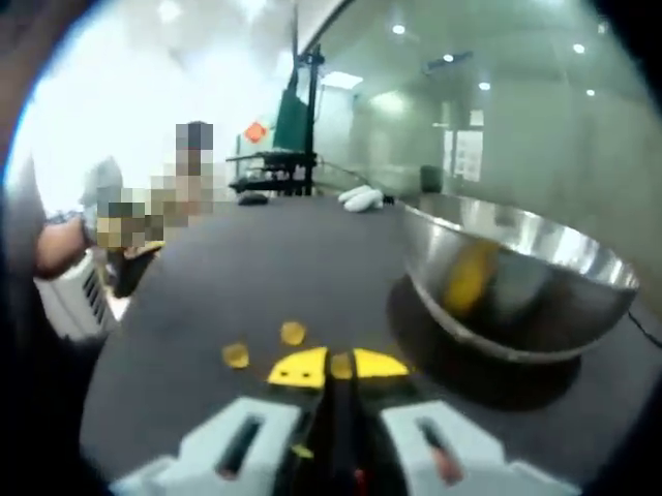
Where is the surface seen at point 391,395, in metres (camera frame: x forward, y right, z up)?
(0.066, 0.019, -0.054)

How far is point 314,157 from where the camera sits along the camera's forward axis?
896 mm

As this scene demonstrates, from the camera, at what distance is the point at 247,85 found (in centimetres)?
211.9

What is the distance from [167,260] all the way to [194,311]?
0.481 feet

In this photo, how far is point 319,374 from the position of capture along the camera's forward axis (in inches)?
3.16

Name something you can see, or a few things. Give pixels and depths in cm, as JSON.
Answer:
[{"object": "stainless steel bowl", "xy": [517, 279], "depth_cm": 6.0}]

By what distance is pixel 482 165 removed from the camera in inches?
18.90

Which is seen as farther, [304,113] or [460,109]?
[304,113]

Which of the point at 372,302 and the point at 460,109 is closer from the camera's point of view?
the point at 372,302

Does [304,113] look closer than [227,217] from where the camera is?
No

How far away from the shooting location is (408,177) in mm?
797

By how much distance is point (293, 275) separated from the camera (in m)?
0.221

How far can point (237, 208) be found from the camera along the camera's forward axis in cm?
54.9

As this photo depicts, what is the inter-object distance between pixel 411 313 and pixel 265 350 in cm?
11.6

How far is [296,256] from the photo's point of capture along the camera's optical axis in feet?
0.872

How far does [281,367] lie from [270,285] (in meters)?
0.122

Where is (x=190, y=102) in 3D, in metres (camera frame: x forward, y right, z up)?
(2.000, -2.134, 2.102)

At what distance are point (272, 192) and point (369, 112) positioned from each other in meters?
1.164
